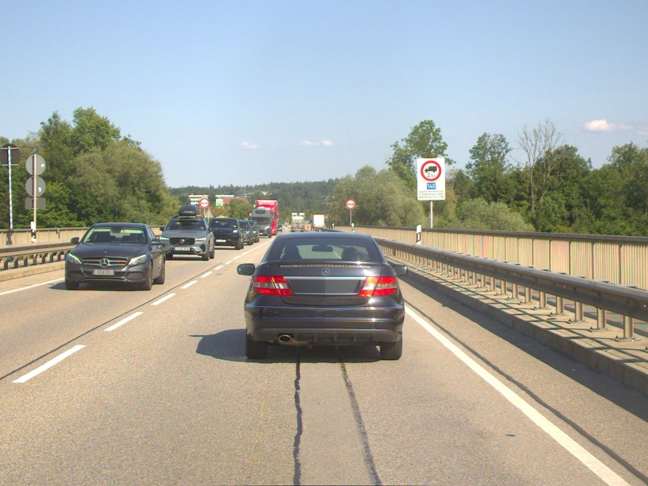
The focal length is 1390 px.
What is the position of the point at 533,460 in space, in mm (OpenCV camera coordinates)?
(1321, 1365, 8771)

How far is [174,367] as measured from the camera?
14.1 meters

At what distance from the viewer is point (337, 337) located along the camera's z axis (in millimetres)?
13614

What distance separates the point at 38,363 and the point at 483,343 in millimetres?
5599

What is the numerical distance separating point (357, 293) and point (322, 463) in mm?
5196

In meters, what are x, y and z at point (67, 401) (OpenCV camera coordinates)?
(-2.11, 1.30, 11.40)

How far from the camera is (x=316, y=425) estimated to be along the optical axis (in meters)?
10.3

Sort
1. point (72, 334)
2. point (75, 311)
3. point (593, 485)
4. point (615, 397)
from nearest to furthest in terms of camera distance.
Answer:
point (593, 485) → point (615, 397) → point (72, 334) → point (75, 311)

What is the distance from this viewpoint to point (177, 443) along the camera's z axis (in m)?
9.41

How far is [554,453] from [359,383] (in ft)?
13.9

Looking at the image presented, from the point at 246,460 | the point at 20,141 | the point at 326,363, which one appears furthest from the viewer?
the point at 20,141

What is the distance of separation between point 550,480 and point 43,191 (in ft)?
110

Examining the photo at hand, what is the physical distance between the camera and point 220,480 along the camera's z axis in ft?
26.6

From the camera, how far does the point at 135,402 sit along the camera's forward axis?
11392 millimetres

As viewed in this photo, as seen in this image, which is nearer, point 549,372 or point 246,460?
point 246,460

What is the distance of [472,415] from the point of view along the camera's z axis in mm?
10828

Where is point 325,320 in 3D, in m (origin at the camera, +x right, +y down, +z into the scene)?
(0.02, 0.76, 13.63)

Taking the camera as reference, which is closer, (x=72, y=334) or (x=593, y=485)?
(x=593, y=485)

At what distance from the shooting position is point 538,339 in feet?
57.8

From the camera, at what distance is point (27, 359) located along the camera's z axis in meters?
14.6

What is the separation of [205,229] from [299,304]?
38.7 m

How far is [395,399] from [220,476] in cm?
374

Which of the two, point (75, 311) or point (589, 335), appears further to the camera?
point (75, 311)
